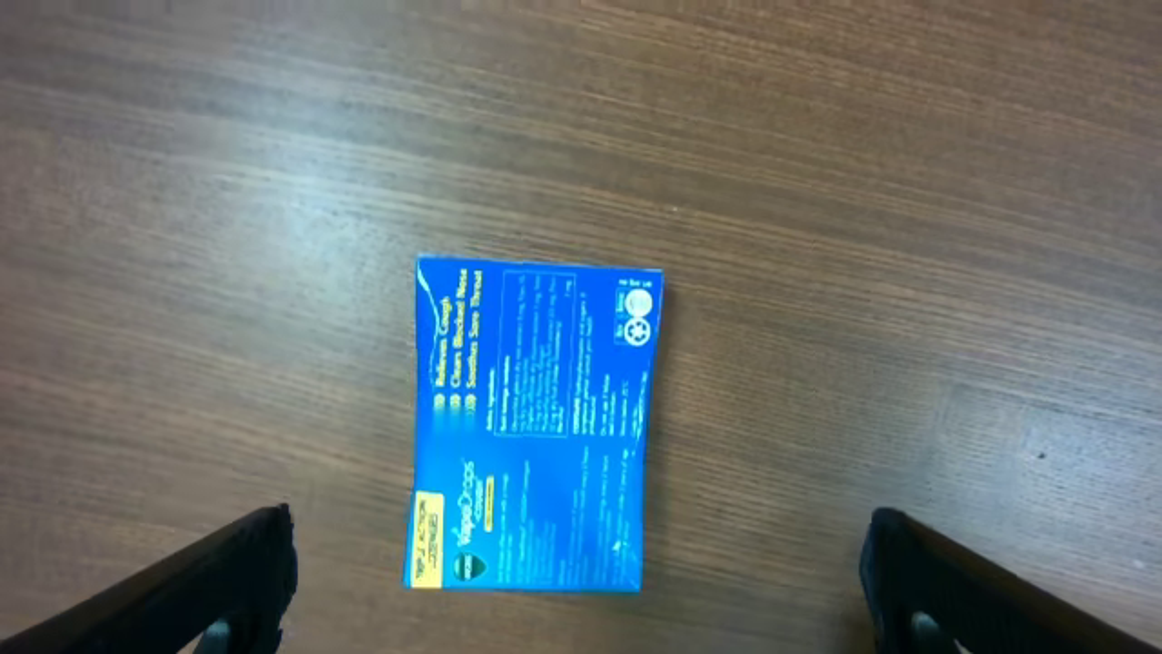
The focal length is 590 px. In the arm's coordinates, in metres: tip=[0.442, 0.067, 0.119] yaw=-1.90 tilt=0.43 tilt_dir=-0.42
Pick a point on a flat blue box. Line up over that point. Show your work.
Flat blue box: at (536, 427)
Going straight down, the gripper lands at: (565, 423)
Error right in the image ≈ -0.010 m
Error up in the image ≈ -0.002 m
Image right, in the arm's axes = (cos(yaw), sin(yaw)) = (cos(-1.90), sin(-1.90)) = (-0.323, -0.946)
Image up, in the arm's axes = (-sin(yaw), cos(yaw)) = (0.946, -0.323)
Move = error right × image right + error up × image up = -0.010 × (-0.323, -0.946) + (-0.002) × (0.946, -0.323) = (0.001, 0.010) m
New position = tip + move = (0.442, 0.067) + (0.001, 0.010) = (0.443, 0.077) m
Distance to move = √(0.001² + 0.010²) = 0.010 m
Lined up already (within 0.02 m)? 0.010 < 0.02, so yes
